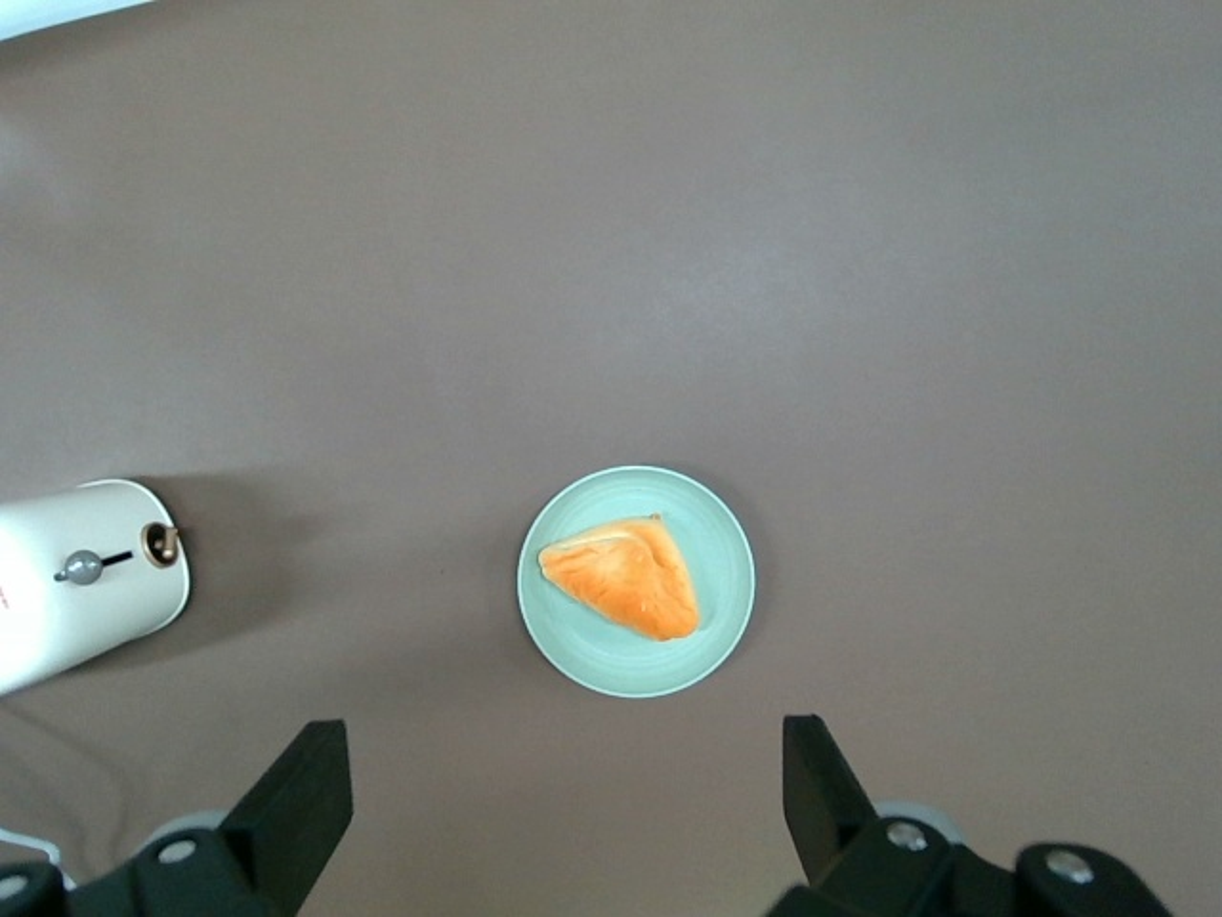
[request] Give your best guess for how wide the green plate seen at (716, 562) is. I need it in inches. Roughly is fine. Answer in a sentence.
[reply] The green plate seen at (716, 562) measures 8 in across.
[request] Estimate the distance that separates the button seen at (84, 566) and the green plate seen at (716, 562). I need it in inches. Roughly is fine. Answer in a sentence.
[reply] As the crow flies, the button seen at (84, 566) to the green plate seen at (716, 562) is 18 in.
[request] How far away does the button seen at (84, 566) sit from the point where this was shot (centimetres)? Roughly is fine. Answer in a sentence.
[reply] The distance between the lens and the button seen at (84, 566) is 50 cm.
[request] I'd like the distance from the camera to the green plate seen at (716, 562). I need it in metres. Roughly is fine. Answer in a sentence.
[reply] From where the picture was taken, the green plate seen at (716, 562) is about 0.63 m away.
